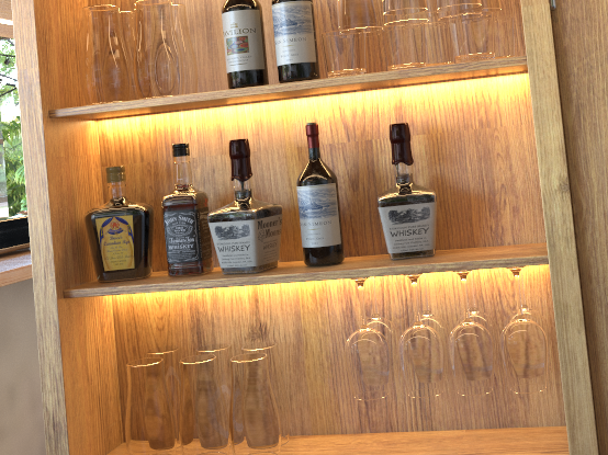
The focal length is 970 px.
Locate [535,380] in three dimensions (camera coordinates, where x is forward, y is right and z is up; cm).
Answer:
(189, 44, -29)

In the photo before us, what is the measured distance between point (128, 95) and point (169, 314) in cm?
52

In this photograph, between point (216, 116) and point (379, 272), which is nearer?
point (379, 272)

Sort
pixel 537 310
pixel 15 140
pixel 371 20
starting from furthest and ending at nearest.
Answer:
pixel 15 140, pixel 537 310, pixel 371 20

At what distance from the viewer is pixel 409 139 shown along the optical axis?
2.02 metres

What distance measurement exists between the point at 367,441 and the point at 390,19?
0.89 m

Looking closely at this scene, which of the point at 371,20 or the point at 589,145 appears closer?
the point at 589,145

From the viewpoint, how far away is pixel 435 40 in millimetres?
1966

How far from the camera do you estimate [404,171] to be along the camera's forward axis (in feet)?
6.60

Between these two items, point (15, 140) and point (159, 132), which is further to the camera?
point (15, 140)

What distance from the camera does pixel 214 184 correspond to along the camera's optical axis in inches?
87.7

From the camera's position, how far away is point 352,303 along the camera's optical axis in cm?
217

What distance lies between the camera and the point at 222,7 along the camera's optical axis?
2030 mm

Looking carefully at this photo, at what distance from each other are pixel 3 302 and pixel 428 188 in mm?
3117

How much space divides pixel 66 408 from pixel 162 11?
0.84 meters

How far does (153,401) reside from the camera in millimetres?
2104

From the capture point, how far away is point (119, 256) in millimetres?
2139

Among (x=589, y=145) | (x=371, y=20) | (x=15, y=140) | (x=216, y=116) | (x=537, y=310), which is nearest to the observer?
(x=589, y=145)

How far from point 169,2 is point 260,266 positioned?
0.59 m

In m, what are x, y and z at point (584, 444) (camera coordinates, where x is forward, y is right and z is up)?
(1.83, 0.52, -0.40)

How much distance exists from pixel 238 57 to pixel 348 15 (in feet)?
0.83

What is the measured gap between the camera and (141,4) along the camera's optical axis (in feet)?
6.63

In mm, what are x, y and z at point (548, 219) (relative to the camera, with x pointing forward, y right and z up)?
(1808, 455, 14)
